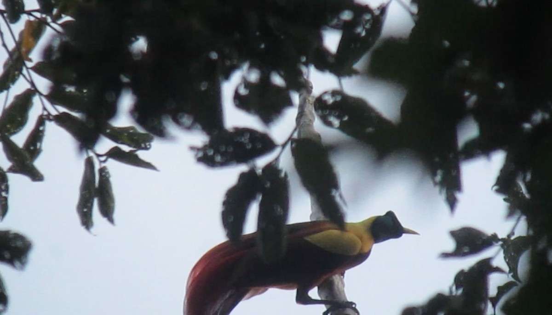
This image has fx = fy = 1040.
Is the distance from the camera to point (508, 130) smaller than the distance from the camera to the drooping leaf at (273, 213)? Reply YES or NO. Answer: YES
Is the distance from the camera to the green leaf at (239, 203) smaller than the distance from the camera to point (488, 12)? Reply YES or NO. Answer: NO
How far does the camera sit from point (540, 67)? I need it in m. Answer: About 0.867 metres from the camera.
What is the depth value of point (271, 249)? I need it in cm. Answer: It's roughly 110.9 centimetres from the lens.
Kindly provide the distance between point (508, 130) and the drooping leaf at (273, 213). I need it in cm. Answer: 27.9 centimetres
